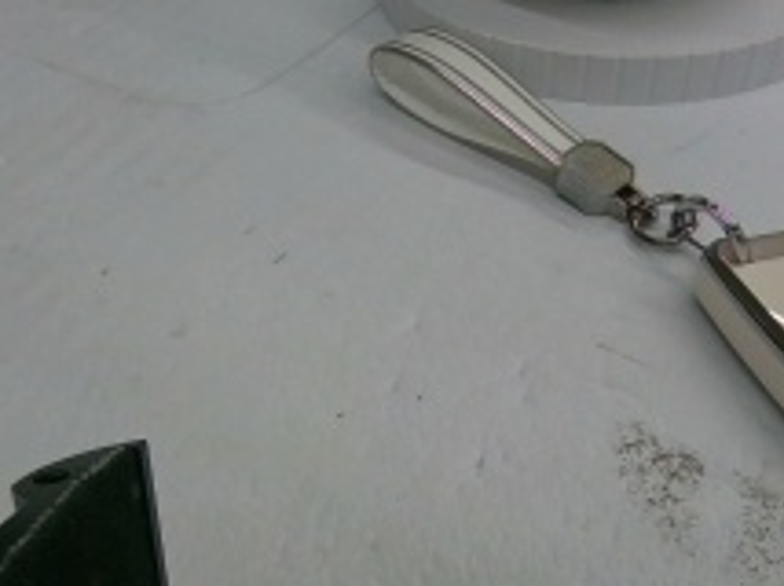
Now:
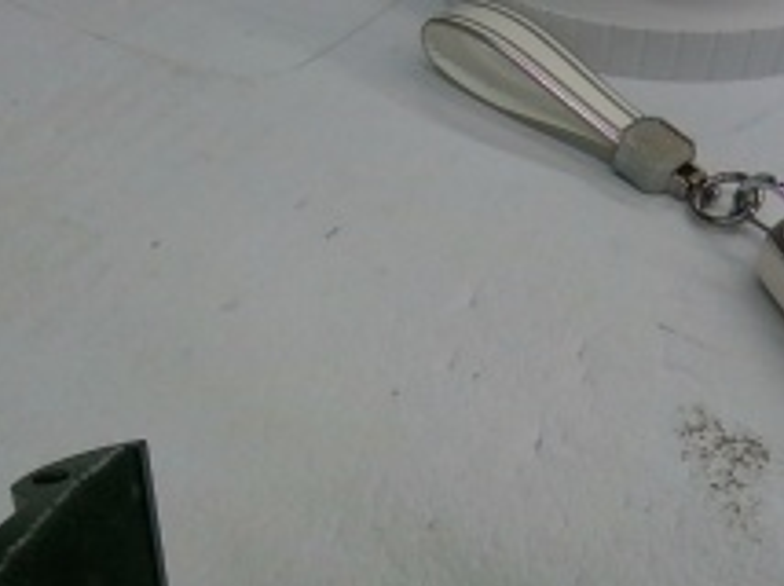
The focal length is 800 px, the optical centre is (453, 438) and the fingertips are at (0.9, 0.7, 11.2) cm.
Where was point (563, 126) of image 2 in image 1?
[507, 150]
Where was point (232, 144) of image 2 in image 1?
[182, 171]
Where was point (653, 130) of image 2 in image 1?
[594, 153]
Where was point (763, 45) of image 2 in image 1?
[701, 69]
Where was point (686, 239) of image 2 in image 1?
[626, 260]
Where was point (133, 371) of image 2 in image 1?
[81, 399]
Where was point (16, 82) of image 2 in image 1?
out of view
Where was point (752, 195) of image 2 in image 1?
[689, 216]
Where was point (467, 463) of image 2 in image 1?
[410, 483]
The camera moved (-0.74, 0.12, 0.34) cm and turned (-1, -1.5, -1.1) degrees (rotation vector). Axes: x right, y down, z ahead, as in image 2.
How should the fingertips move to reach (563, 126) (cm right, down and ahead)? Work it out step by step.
Same point in image 1: (507, 150)
Lens distortion: small
Without the rotation = (507, 150) rotated by (1, 1.5, 1.1) degrees = (534, 135)
Disparity in x = 534 - 563 = -29 px
Pixels from centre = 534 - 453 = 81 px
Depth = (focal length × move right - pixels from centre × move ahead) / disparity = (800 × (-0.74) - 81 × 0.34) / (-29) = (-592 - 27.54) / (-29) = -619.54 / (-29) = 21.4 cm
Right of the camera = (x - centre x) × depth / focal length = (563 - 453) × 21.4 / 800 = 2.9 cm
Down from the camera = (y - centre y) × depth / focal length = (126 - 438) × 21.4 / 800 = -8.3 cm
Offset = (right, down, depth) - fingertips = (2.9, -8.3, 21.4) - (0.9, 0.7, 11.2) = (2.0, -9.0, 10.2) cm
Would the fingertips close on that exact spot? no
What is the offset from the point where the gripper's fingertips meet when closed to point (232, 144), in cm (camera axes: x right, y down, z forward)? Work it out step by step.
Same point in image 1: (182, 171)
Lens distortion: small
Without the rotation = (182, 171) rotated by (1, 1.5, 1.1) degrees = (209, 153)
Disparity in x = 209 - 232 = -23 px
Pixels from centre = 209 - 453 = -244 px
Depth = (focal length × move right - pixels from centre × move ahead) / disparity = (800 × (-0.74) - (-244) × 0.34) / (-23) = (-592 - (-82.96)) / (-23) = -509.04 / (-23) = 22.1 cm
Right of the camera = (x - centre x) × depth / focal length = (232 - 453) × 22.1 / 800 = -6.1 cm
Down from the camera = (y - centre y) × depth / focal length = (144 - 438) × 22.1 / 800 = -8.1 cm
Offset = (right, down, depth) - fingertips = (-6.1, -8.1, 22.1) - (0.9, 0.7, 11.2) = (-7.0, -8.8, 10.9) cm
Would the fingertips close on that exact spot? no
